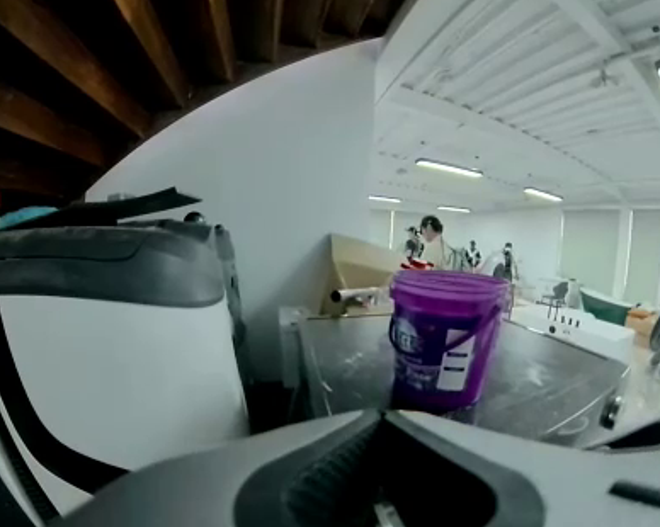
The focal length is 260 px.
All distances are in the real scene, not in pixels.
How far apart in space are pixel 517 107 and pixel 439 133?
1067 mm

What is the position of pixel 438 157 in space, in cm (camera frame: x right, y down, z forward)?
(163.0, -170.8, 364.6)

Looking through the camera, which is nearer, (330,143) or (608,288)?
(330,143)

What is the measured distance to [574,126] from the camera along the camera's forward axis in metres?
1.906

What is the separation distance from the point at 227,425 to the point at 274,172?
1364 mm

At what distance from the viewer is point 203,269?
372 millimetres

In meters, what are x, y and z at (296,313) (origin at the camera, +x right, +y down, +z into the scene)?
(-0.170, 0.250, 1.288)

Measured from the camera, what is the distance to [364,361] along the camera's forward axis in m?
0.416

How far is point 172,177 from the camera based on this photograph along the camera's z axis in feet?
4.403

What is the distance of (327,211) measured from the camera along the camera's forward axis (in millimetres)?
1578

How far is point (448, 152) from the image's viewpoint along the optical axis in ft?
11.316

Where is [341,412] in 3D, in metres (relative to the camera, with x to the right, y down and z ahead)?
(0.008, 0.177, 0.278)

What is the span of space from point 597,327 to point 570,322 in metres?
0.349

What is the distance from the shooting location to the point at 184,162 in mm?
1342

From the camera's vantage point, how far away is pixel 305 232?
155.8 cm

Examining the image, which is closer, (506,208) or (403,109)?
(403,109)

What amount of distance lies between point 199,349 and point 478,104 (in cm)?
305.0

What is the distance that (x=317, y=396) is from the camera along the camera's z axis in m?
0.312

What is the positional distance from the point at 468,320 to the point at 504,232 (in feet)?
20.002

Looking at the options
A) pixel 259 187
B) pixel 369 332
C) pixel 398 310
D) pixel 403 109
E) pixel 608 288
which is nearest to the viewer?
pixel 398 310

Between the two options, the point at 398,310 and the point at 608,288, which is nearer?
the point at 398,310

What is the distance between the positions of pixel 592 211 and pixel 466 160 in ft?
10.837

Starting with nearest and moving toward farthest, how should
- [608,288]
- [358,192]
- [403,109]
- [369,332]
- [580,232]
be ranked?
[369,332] → [358,192] → [403,109] → [608,288] → [580,232]
